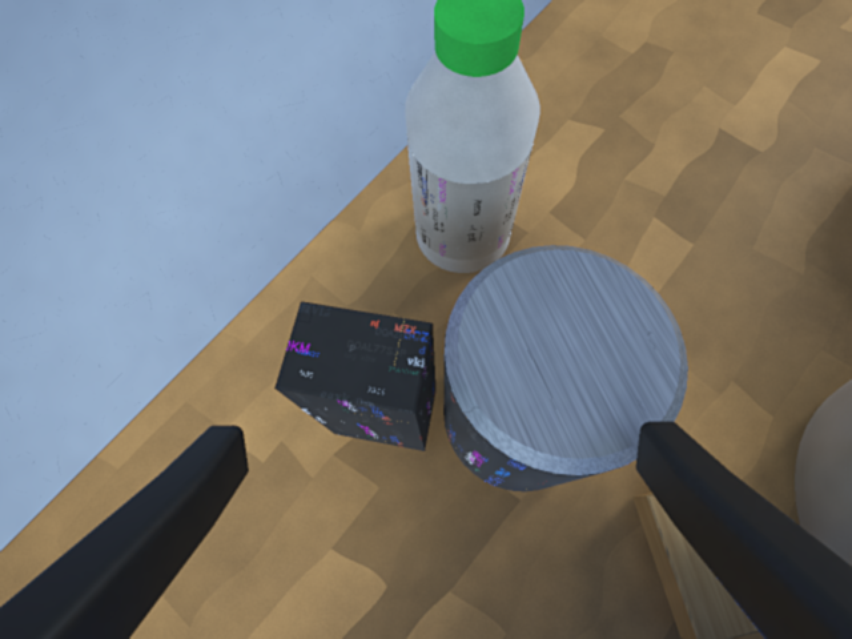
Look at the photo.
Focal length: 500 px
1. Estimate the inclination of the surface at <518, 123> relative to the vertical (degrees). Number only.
28
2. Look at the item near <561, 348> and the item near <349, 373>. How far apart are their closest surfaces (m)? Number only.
0.005
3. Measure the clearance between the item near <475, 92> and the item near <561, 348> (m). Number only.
0.046
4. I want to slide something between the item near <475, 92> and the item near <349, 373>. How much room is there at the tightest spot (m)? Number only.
0.069
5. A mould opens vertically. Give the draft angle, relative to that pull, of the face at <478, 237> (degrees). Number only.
0
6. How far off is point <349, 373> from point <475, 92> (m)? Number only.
0.108
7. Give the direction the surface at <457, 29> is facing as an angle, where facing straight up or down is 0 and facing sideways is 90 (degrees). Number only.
1
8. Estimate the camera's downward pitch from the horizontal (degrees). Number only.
68
